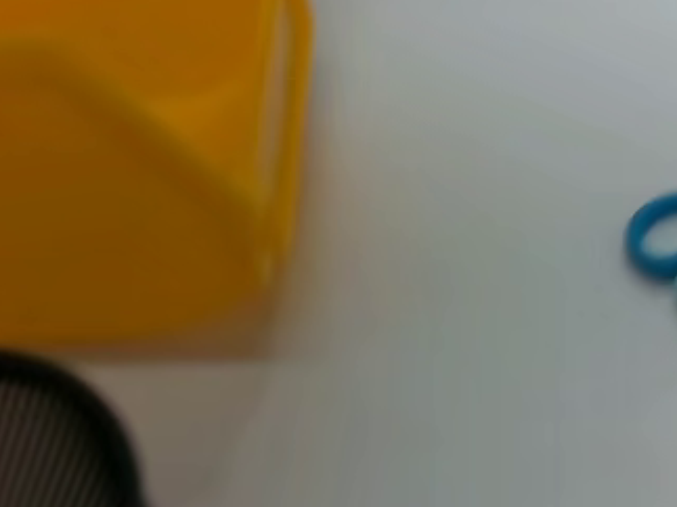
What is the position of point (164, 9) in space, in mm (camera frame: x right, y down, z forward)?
(-58, -81, 422)

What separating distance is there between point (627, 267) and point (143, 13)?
0.585ft

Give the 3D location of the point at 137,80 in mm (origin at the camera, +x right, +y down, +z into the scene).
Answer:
(-70, -61, 442)

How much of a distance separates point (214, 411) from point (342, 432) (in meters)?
0.038

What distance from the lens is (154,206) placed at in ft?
1.050

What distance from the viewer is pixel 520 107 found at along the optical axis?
0.421m

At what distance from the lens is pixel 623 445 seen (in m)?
0.322

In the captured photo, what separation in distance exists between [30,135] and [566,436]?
0.500ft

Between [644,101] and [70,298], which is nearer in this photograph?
[70,298]

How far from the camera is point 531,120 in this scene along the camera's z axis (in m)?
0.416

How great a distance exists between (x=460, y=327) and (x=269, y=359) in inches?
2.13

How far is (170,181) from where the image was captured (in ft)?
1.024

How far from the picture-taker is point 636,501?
30.9 centimetres

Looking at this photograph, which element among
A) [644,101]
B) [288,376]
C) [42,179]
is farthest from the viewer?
[644,101]

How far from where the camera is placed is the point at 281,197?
351 millimetres

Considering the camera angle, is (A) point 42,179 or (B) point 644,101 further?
(B) point 644,101

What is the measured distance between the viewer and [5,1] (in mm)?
424

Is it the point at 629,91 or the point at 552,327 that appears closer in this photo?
the point at 552,327

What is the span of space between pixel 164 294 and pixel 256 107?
57mm

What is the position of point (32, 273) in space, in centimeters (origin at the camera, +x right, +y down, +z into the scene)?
(-8.4, 0.5, 34.5)

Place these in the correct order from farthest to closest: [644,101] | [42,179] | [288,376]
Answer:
[644,101], [288,376], [42,179]

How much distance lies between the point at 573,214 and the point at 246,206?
11.3 cm

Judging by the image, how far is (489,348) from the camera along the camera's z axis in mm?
350
